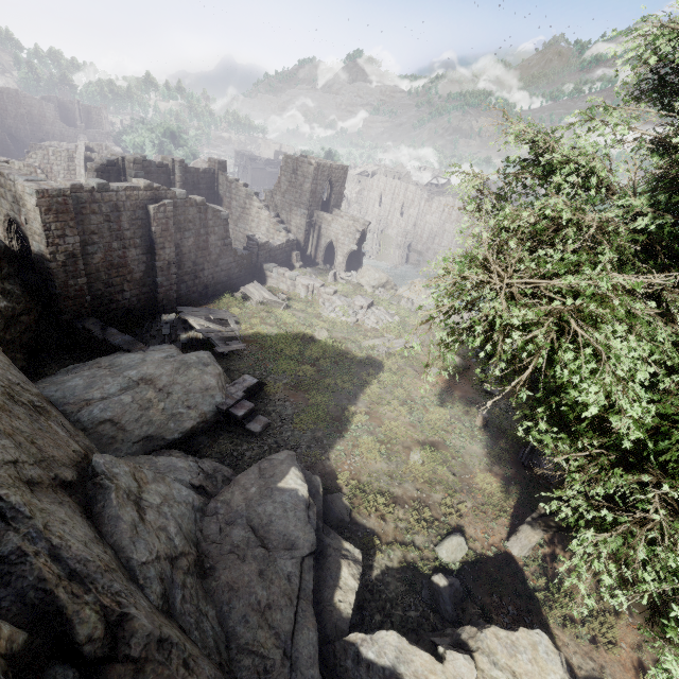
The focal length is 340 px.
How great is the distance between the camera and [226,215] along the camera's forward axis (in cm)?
2319

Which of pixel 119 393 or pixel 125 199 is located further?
pixel 125 199

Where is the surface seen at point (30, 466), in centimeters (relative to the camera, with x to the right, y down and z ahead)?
(-559, 229, 614)

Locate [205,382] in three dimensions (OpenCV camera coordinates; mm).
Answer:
(-5377, 1721, 13602)

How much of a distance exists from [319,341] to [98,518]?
13696mm

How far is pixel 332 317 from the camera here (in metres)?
24.0

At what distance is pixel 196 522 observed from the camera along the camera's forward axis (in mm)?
8305

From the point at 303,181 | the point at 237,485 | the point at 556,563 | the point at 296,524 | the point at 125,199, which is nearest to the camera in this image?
the point at 296,524

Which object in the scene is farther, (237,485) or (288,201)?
(288,201)

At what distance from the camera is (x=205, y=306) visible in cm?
2317

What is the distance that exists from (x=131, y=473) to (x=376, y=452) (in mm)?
8154

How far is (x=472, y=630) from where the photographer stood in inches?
266

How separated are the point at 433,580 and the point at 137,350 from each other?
1455cm

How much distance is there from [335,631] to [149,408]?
9247 millimetres

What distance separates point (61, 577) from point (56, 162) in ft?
152

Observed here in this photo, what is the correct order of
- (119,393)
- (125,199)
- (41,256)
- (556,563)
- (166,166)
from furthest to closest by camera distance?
(166,166), (125,199), (41,256), (119,393), (556,563)

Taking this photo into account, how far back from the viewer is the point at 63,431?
9.04 m

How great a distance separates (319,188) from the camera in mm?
34781

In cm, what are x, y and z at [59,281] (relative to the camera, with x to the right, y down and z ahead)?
(-1270, -263, 1542)

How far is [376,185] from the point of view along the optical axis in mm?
71125

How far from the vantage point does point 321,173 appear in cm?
3406

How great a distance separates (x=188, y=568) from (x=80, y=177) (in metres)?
38.5
